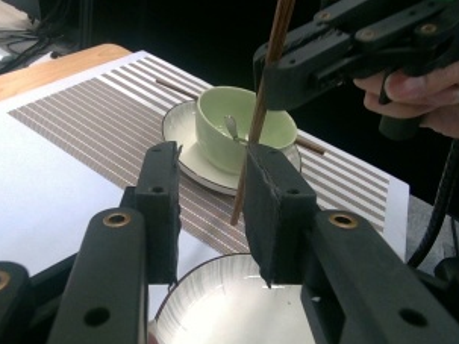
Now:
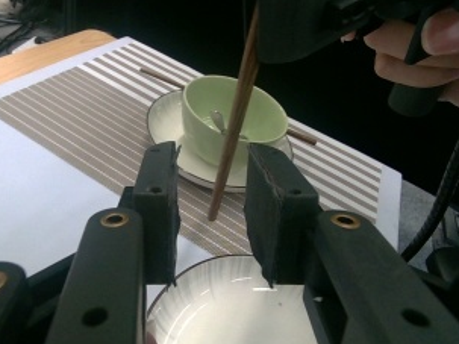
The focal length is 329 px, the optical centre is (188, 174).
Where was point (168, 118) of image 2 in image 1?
[182, 127]
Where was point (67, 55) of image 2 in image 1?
[85, 67]
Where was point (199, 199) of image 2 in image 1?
[210, 203]
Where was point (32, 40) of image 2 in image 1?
[48, 54]
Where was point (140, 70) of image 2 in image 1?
[155, 81]
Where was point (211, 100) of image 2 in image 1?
[223, 110]
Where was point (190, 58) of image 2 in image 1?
[200, 73]
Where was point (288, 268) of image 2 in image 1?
on the gripper
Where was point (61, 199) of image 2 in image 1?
[80, 199]
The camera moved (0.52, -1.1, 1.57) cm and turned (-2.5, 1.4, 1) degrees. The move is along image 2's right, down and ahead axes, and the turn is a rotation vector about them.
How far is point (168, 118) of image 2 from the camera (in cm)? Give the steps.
Match in image 1: (182, 127)
Lens distortion: small
With the camera's turn undone = (182, 127) rotated by (2.5, -1.4, -1) degrees = (173, 112)
Shift in y = 112 − 118 = -6 px, too small to triangulate
Depth ≈ 40.7 cm
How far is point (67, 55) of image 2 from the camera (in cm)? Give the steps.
Match in image 1: (85, 67)
Lens distortion: small
With the camera's turn undone = (85, 67) rotated by (2.5, -1.4, -1) degrees = (72, 52)
Shift in x = 72 − 67 = 5 px, too small to triangulate
Depth ≈ 52.7 cm
